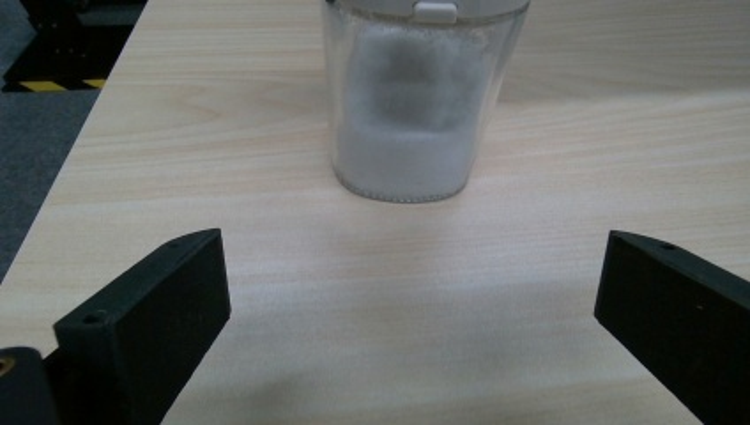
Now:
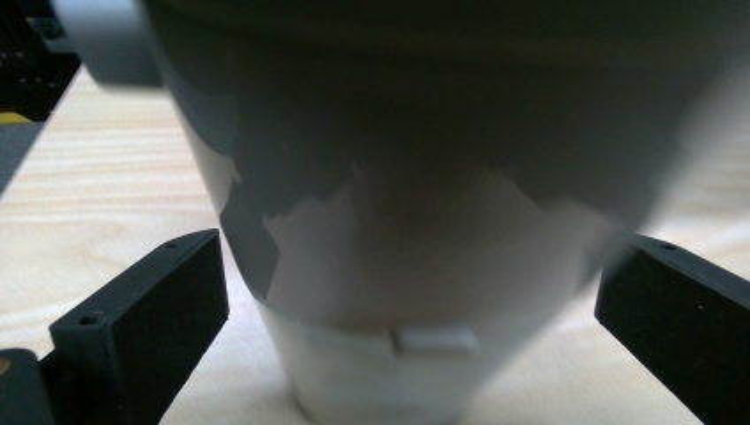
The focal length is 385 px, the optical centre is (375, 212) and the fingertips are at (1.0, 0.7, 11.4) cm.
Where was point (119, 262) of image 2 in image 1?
[206, 108]
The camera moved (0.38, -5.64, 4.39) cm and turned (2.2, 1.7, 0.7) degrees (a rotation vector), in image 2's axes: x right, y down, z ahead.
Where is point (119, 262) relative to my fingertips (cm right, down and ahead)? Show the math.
In image 1: (206, 108)
Lens distortion: small
With the camera's turn undone = (206, 108) rotated by (-2.2, -1.7, -0.7) degrees = (193, 125)
Shift in y = 125 - 262 = -137 px
Pixels from centre = 125 - 212 = -87 px
Depth = (focal length * move down - pixels from centre * move ahead) / shift = (385 * (-5.64) - (-87) * 4.39) / (-137) = (-2171.4 - (-381.93)) / (-137) = -1789.47 / (-137) = 13.1 cm
Right of the camera = (x - centre x) * depth / focal length = (119 - 375) * 13.1 / 385 = -8.7 cm
Down from the camera = (y - centre y) * depth / focal length = (262 - 212) * 13.1 / 385 = 1.7 cm
From the fingertips = (right, down, depth) - fingertips = (-8.7, 1.7, 13.1) - (1.0, 0.7, 11.4) = (-9.7, 1.0, 1.7) cm
Would closing now pinch that exact spot? no
